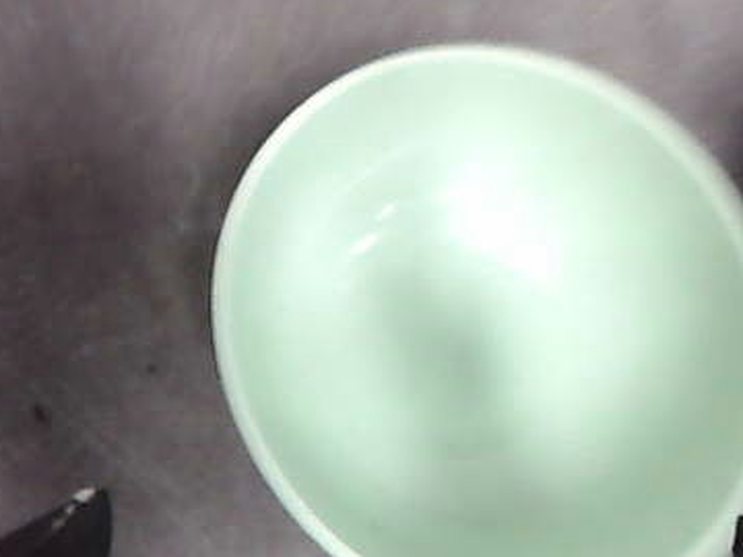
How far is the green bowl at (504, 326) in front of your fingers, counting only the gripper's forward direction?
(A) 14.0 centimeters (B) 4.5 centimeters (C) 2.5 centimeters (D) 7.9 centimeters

A

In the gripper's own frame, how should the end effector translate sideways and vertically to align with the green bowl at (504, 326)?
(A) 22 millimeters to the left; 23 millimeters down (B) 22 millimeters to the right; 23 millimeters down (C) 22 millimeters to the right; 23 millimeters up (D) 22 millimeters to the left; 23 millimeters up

B

